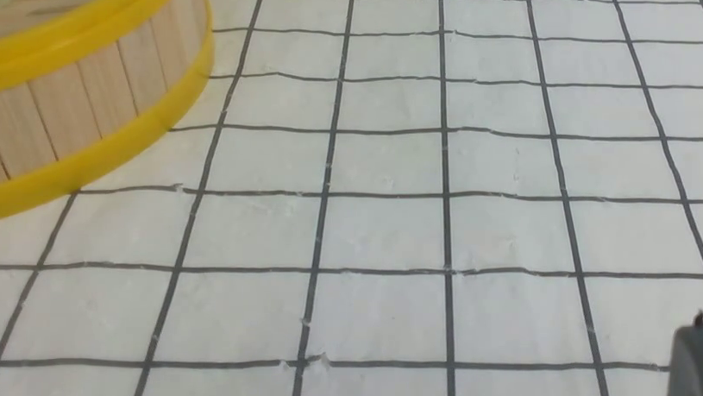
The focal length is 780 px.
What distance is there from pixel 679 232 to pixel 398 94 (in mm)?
138

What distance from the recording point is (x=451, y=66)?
369 millimetres

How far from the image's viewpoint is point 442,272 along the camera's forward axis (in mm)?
276

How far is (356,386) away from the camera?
245 mm

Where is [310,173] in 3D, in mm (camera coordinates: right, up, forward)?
(-16, 10, 319)

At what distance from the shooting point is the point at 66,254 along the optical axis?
29.6 cm

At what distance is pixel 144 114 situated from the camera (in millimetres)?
330

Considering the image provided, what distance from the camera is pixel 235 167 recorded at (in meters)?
0.325

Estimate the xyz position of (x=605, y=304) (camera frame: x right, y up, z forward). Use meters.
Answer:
(0.086, -0.036, 0.260)

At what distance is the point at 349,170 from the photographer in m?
0.319

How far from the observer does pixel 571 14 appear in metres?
0.396

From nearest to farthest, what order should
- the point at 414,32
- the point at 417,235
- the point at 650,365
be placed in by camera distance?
1. the point at 650,365
2. the point at 417,235
3. the point at 414,32

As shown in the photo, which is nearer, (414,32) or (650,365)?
(650,365)

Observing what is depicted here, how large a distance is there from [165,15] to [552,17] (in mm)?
193

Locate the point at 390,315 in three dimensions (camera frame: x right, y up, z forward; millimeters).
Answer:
(13, -40, 264)

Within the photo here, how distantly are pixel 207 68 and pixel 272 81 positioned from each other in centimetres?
3.0

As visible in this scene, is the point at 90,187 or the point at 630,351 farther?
the point at 90,187

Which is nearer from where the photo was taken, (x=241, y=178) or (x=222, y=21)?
(x=241, y=178)

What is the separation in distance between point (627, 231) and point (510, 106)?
0.086m

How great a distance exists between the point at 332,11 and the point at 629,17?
154 mm

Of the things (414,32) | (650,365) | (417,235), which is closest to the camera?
(650,365)

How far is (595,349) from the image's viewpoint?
0.811 feet
